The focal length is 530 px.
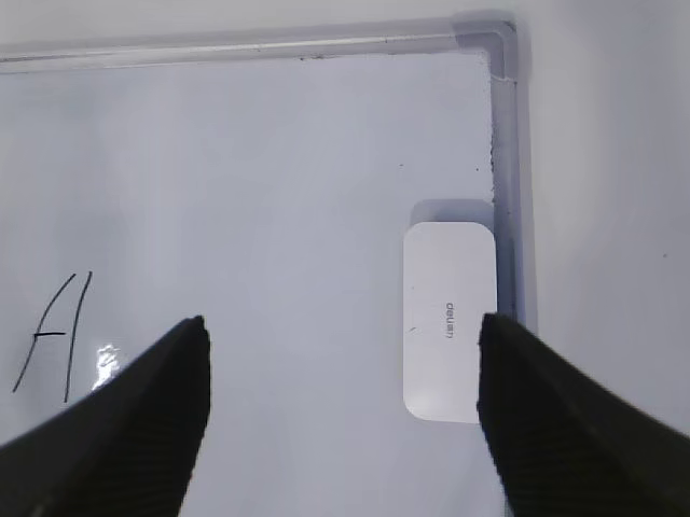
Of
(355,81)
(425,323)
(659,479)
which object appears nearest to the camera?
(659,479)

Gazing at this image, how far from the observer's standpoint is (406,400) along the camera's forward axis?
0.358m

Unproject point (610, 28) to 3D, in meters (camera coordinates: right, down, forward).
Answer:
(0.193, -0.155, 0.392)

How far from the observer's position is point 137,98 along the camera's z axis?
437 millimetres

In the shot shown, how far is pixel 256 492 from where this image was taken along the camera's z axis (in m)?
0.388

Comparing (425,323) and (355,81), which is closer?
(425,323)

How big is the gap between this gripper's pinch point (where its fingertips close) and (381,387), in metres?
0.276

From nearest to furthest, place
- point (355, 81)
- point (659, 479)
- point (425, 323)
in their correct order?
1. point (659, 479)
2. point (425, 323)
3. point (355, 81)

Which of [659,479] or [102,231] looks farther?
[102,231]

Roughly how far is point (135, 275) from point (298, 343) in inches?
5.60

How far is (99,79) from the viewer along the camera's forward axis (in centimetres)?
44.3

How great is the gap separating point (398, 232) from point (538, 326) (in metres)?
0.120

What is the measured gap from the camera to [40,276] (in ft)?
1.417

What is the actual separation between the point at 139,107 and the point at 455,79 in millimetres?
254

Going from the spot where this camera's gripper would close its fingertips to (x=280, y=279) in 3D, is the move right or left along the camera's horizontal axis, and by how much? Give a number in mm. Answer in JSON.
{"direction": "left", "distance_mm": 50}

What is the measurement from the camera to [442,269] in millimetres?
361

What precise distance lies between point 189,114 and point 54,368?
228 millimetres

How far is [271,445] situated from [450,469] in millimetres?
129

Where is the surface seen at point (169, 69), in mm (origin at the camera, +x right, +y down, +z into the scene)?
(-145, -139, 436)

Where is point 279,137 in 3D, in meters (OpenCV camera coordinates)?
(-0.053, -0.080, 0.416)

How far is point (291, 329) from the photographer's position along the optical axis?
1.305ft

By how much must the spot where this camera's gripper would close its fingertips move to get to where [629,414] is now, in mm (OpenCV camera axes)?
(43, 1, -42)

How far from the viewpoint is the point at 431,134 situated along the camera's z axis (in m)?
0.399

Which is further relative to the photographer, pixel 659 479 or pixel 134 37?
pixel 134 37

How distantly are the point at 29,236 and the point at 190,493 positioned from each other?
0.243 meters

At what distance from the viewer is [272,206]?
1.348 feet

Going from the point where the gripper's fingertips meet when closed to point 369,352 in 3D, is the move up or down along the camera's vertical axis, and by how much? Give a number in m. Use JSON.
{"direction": "down", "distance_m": 0.058}
